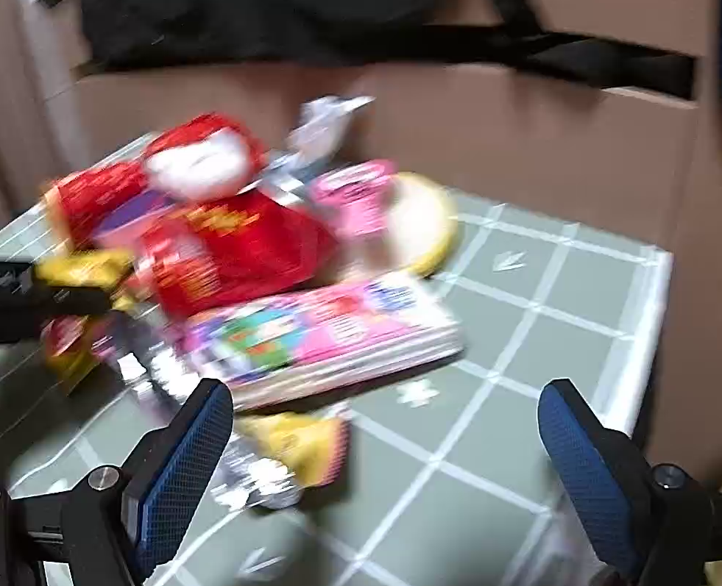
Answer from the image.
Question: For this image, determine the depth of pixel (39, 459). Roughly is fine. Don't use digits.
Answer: nineteen centimetres

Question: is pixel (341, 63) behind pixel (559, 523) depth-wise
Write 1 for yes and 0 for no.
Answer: 1

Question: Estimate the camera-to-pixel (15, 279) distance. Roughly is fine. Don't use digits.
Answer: sixteen centimetres

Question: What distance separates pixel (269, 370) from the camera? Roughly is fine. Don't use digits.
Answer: eighteen centimetres

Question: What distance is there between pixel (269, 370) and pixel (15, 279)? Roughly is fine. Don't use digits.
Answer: twelve centimetres

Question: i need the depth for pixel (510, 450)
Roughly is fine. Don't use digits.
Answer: seventeen centimetres

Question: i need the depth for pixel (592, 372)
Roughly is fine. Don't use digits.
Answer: nineteen centimetres

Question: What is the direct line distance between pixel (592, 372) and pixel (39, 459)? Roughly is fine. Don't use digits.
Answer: twenty-eight centimetres

